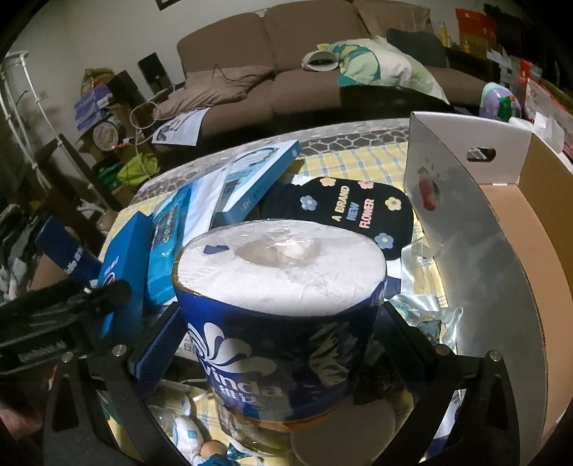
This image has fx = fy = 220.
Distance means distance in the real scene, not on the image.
the spot at (219, 86) / the spot at (160, 88) distance: 87.2 cm
the spot at (453, 126) / the spot at (383, 322) distance: 24.0 cm
the spot at (420, 122) / the spot at (106, 225) distance: 125.9 cm
distance from camera to the spot at (453, 126): 17.3 cm
